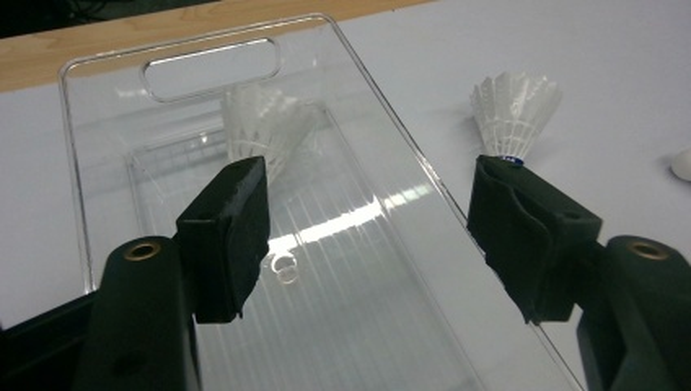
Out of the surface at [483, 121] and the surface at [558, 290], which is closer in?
surface at [558, 290]
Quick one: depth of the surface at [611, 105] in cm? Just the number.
32.6
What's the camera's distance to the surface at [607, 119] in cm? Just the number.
31.5
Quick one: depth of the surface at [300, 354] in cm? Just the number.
19.3
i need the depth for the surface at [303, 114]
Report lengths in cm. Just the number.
22.5
